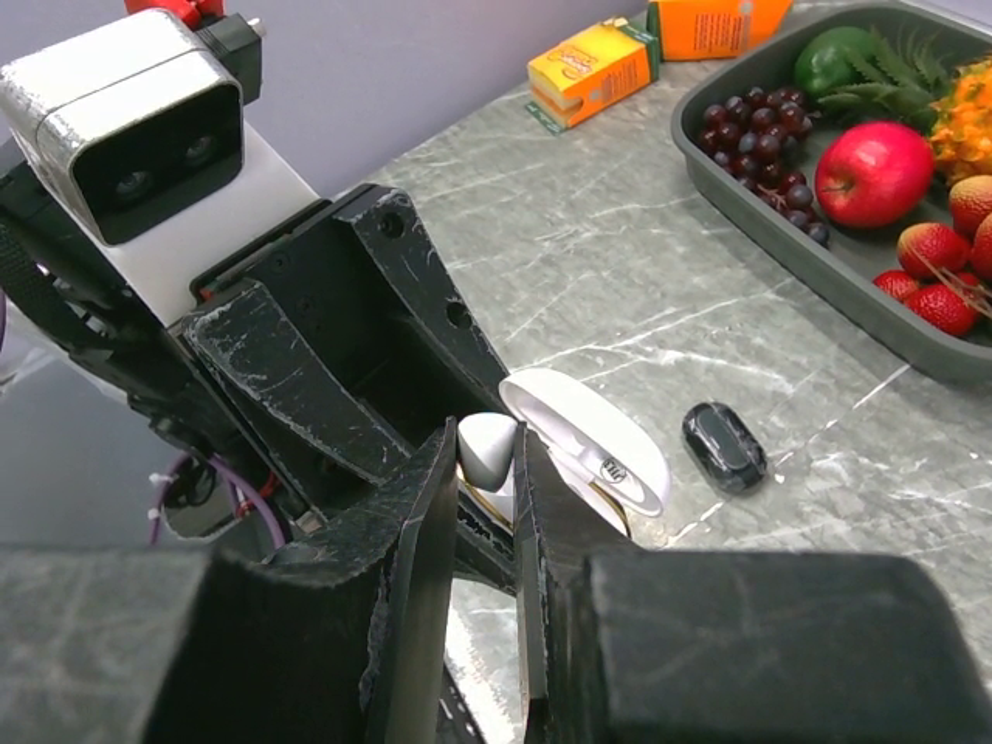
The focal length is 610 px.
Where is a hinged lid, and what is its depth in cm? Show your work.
Location: (586, 433)
Edges: (505, 378), (669, 491)
Apparent size = √((669 − 505)² + (491 − 378)²) = 199 px
True size ≈ 5.3 cm
Distance from the camera = focal length × true size / apparent size = 610 × 5.3 / 199 = 16.2 cm
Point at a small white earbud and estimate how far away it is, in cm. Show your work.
Location: (487, 434)
Edges: (478, 486), (489, 413)
Apparent size = √((489 − 478)² + (486 − 413)²) = 74 px
True size ≈ 1.7 cm
Distance from the camera = focal length × true size / apparent size = 610 × 1.7 / 74 = 14.0 cm
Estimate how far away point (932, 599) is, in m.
0.032
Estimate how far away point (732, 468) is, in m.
0.402
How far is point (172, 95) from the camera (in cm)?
13.0
